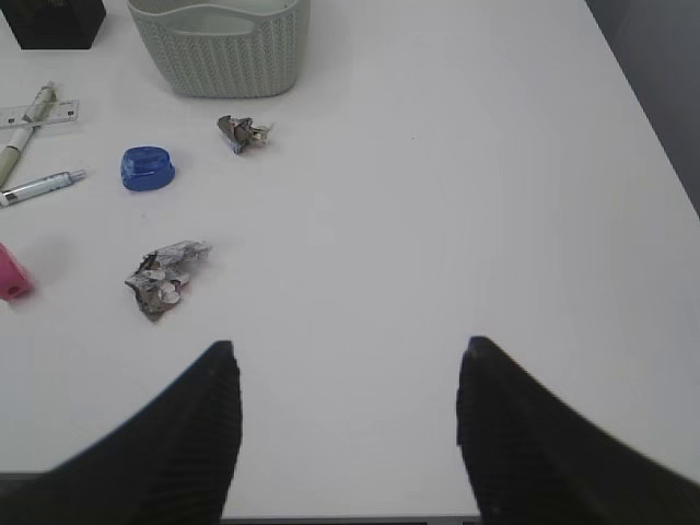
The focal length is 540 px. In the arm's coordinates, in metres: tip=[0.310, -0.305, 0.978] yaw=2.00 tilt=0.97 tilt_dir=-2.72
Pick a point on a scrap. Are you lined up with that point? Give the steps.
Scrap: pixel (165, 280)
Going straight down, the gripper lands at: (336, 485)
Error right in the picture ≈ -0.120 m
Error up in the picture ≈ 0.135 m
Picture right, in the arm's axes = (cos(yaw), sin(yaw)) = (cos(2.00), sin(2.00)) = (-0.416, 0.909)
Picture up, in the arm's axes = (-sin(yaw), cos(yaw)) = (-0.909, -0.416)
Move = error right * picture right + error up * picture up = -0.120 * (-0.416, 0.909) + 0.135 * (-0.909, -0.416) = (-0.073, -0.165) m
New position = tip + move = (0.310, -0.305) + (-0.073, -0.165) = (0.237, -0.470) m
Distance to move = sqrt((-0.073)^2 + (-0.165)^2) = 0.180 m
Lined up (within 0.02 m)? 0.180 >= 0.02, so no
